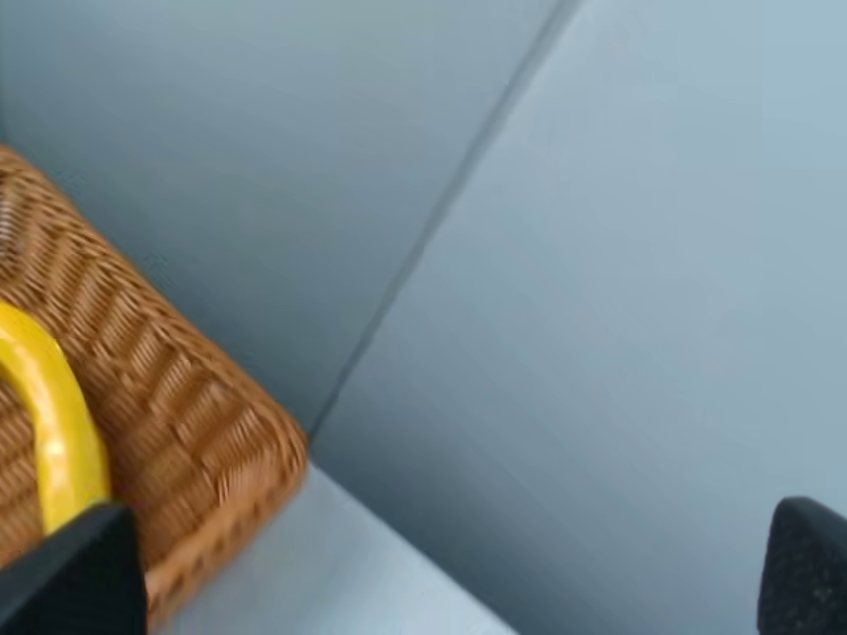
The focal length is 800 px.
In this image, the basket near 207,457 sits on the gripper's left.
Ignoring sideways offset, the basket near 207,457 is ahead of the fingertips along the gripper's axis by 31 cm.
